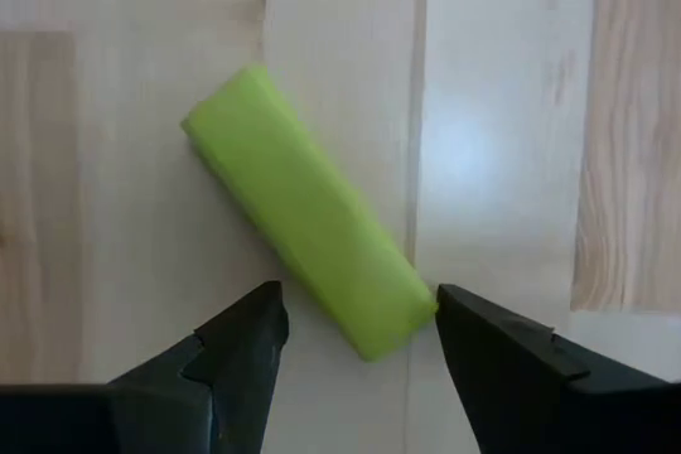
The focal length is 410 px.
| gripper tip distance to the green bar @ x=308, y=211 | 3 cm |
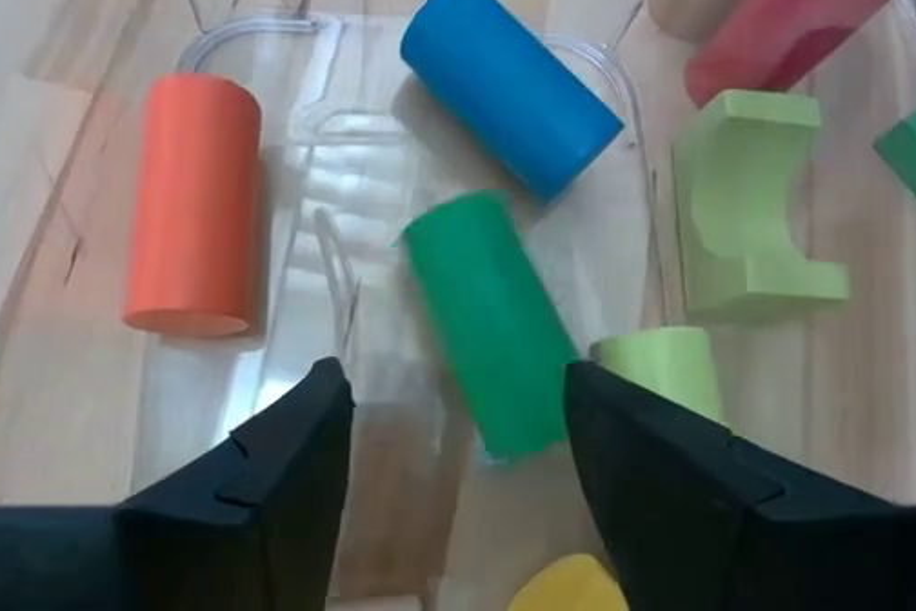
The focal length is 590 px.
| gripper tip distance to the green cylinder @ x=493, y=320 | 4 cm |
